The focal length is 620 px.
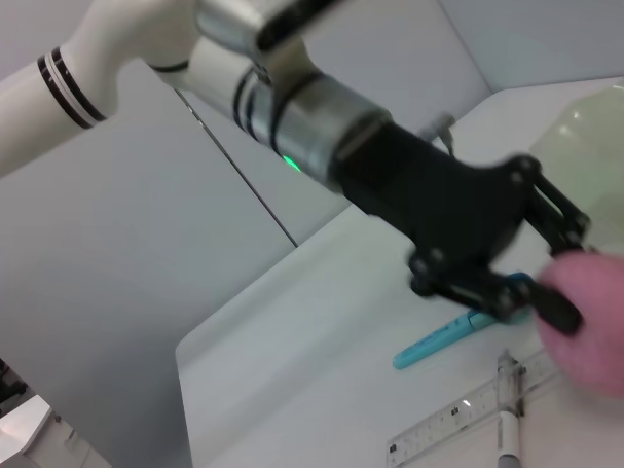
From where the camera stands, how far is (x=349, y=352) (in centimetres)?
54.9

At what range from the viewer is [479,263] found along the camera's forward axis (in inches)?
12.61

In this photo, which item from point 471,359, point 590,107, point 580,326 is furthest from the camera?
point 590,107

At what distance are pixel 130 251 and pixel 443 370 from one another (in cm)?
52.2

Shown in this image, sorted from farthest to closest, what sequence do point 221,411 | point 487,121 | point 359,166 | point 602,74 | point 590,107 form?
point 487,121, point 602,74, point 221,411, point 590,107, point 359,166

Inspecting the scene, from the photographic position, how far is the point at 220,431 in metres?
0.572

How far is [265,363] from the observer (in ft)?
2.078

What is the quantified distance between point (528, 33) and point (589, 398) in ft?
1.831

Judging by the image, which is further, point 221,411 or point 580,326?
point 221,411

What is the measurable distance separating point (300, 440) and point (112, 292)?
0.448 m

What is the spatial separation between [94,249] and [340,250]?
0.326 meters

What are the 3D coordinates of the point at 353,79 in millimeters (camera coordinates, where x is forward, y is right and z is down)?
(885, 58, -219)

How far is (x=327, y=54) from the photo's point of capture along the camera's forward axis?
86.8cm

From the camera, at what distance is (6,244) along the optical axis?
2.601ft

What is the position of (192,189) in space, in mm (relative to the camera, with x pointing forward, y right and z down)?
(847, -162, -60)

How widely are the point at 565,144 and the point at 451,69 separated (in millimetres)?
432

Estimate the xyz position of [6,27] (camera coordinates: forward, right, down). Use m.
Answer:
(0.756, -0.366, -0.248)

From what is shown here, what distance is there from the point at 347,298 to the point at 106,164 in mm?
382

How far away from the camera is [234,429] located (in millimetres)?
560

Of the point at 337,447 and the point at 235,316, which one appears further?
the point at 235,316

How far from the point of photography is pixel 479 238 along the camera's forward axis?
31.7 centimetres

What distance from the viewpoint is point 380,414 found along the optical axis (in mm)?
449

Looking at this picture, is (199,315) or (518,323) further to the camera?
(199,315)
